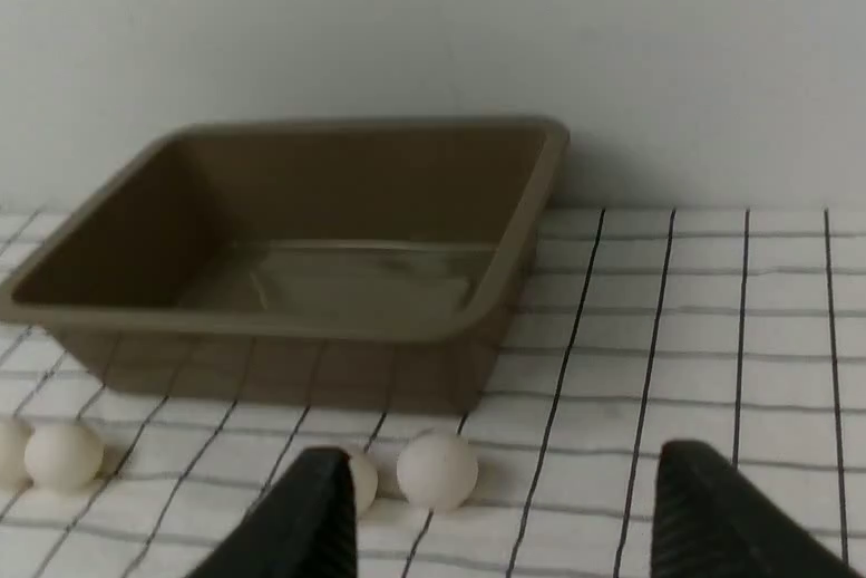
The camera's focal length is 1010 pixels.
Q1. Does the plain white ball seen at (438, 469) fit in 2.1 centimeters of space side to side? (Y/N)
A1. N

